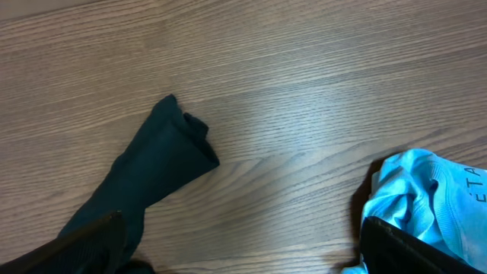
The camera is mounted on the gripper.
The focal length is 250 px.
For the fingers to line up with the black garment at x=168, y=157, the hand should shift 8.7cm left.
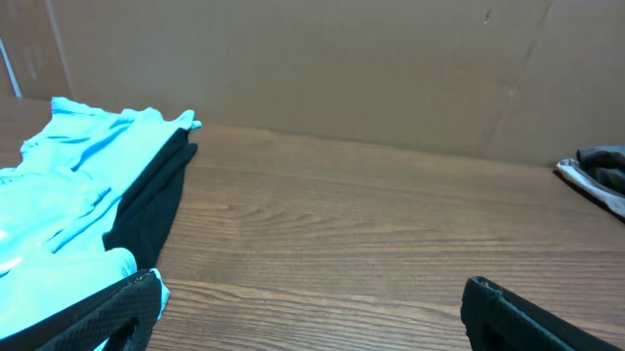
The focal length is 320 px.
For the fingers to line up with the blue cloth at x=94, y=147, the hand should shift 29.1cm left.
